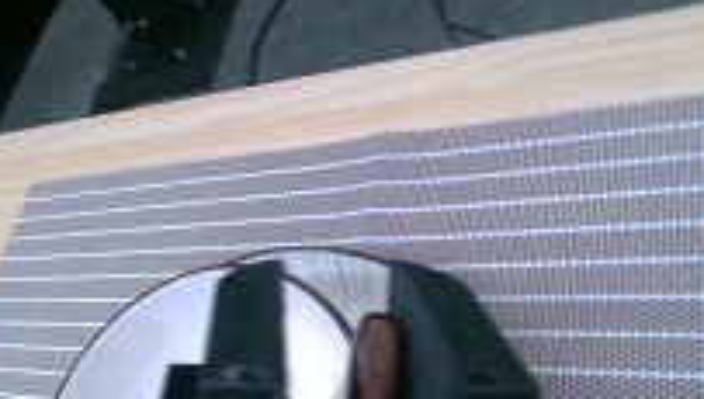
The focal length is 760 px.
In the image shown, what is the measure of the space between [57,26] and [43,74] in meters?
0.153

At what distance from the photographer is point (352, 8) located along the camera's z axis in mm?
1370

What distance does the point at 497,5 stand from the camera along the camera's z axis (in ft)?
4.044

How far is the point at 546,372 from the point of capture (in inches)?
9.62

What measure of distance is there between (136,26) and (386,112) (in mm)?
1289

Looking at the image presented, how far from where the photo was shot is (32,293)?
1.218 feet

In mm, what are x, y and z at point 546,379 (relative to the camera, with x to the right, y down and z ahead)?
(61, 57, 243)

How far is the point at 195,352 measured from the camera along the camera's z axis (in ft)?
0.767

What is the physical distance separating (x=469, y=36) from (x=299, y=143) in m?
0.928

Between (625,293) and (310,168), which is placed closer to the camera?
(625,293)

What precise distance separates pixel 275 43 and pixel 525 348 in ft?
4.022

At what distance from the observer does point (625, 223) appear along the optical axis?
261 mm

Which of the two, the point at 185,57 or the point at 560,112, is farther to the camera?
the point at 185,57

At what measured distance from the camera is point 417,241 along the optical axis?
29.0cm

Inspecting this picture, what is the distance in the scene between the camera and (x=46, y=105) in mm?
1576

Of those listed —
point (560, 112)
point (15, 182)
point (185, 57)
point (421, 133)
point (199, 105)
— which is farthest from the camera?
point (185, 57)

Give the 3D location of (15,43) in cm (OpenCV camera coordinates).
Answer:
(-63.0, -29.4, 137.5)

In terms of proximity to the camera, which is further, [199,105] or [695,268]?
[199,105]

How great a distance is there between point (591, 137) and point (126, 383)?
0.183 meters

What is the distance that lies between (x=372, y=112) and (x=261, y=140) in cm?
5.6

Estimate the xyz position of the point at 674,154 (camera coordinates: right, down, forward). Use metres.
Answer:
(0.106, -0.014, 0.266)

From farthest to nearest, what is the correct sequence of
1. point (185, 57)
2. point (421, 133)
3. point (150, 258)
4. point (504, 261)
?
point (185, 57) > point (150, 258) > point (421, 133) > point (504, 261)

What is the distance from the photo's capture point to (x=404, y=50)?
49.84 inches
